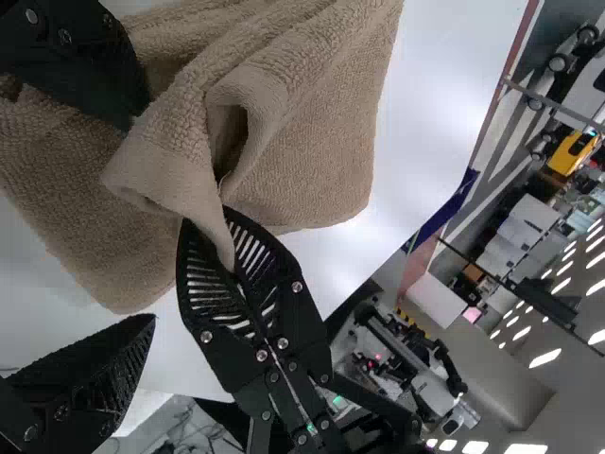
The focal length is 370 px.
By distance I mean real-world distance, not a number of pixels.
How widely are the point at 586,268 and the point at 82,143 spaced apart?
31.507 ft

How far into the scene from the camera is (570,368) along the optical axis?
214.21 inches

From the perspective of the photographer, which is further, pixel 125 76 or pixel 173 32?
pixel 173 32

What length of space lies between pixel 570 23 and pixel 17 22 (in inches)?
177.26

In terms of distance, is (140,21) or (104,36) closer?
(104,36)

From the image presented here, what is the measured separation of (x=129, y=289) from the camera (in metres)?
0.255

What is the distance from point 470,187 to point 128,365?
2354 millimetres

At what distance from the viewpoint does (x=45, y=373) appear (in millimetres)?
124

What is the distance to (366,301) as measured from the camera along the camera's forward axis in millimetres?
3149

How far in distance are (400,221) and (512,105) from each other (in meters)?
3.919

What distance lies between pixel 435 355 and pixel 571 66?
3.335m

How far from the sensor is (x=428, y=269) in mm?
6756

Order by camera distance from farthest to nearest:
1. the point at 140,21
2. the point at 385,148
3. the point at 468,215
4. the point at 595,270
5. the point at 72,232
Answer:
the point at 595,270 → the point at 468,215 → the point at 385,148 → the point at 72,232 → the point at 140,21

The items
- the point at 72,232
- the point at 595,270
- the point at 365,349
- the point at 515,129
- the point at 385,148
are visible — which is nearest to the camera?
the point at 72,232

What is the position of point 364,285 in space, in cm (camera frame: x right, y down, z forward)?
(54.6, 54.0, 324.9)

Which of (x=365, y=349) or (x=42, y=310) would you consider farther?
(x=365, y=349)

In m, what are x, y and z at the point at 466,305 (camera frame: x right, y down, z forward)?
(2.807, 1.408, 6.301)

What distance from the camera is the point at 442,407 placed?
2.738 metres

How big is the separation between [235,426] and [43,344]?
1.525 m

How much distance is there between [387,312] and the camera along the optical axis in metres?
3.340

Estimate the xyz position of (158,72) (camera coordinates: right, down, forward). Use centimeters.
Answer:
(-7.1, -7.4, 18.2)

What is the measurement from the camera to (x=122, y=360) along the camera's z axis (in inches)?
5.99

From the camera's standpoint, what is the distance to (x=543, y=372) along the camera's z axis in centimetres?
607.8
